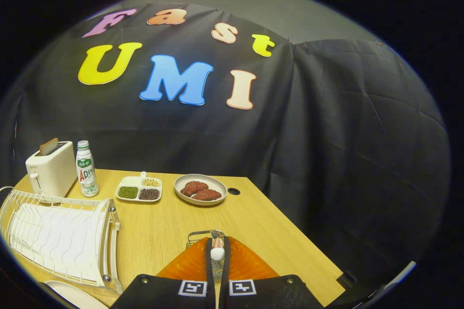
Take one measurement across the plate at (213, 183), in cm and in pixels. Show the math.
Real span ~ 20.7 cm
Edges: (174, 183), (225, 196)
Span in the image = sqrt((225 - 174)**2 + (196 - 183)**2) = 53 px
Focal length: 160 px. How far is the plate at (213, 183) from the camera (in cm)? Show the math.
Distance from the camera = focal length * real span / span in the image = 160 * 20.7 / 53 = 62.5 cm
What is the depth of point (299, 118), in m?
0.875
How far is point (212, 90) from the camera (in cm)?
76.4
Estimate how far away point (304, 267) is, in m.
0.301
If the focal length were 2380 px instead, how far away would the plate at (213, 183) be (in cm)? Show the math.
Distance from the camera = focal length * real span / span in the image = 2380 * 20.7 / 53 = 929.5 cm
